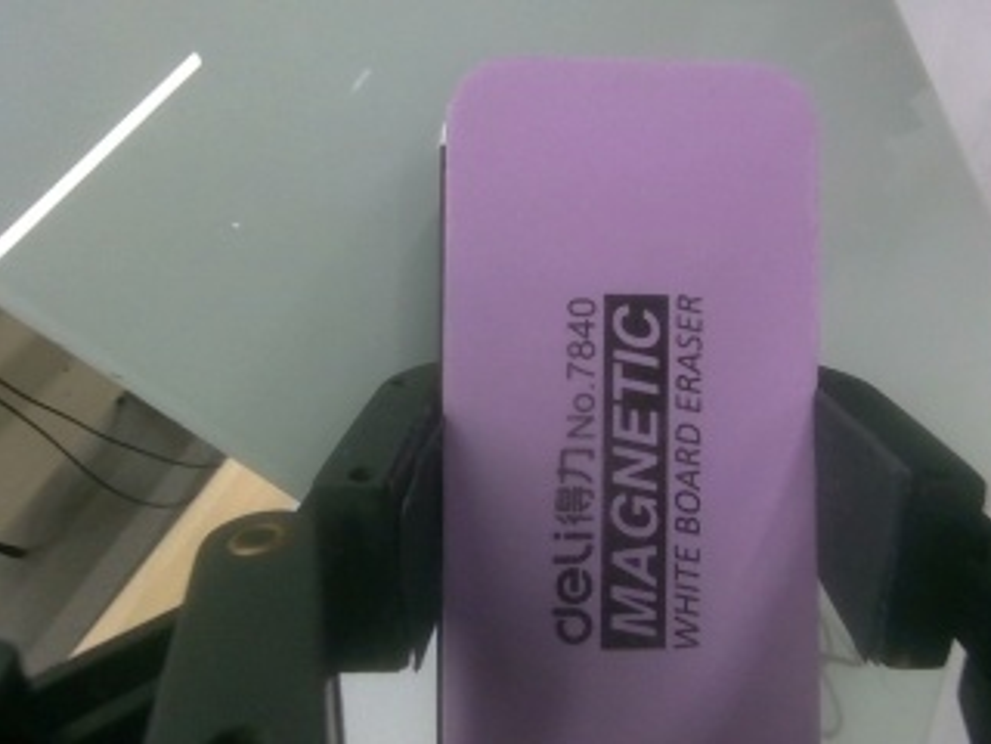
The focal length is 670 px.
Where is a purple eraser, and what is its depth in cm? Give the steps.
Position in the image: (633, 184)
Edge pixels: (444, 401), (809, 401)
Span in pixels = 809 - 444 = 365 px
True span ≈ 4.8 cm
Depth = focal length * true span / span in pixels = 670 * 4.8 / 365 = 8.8 cm
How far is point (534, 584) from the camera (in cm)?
8.4
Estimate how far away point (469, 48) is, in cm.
13.2
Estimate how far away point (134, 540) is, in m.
1.371
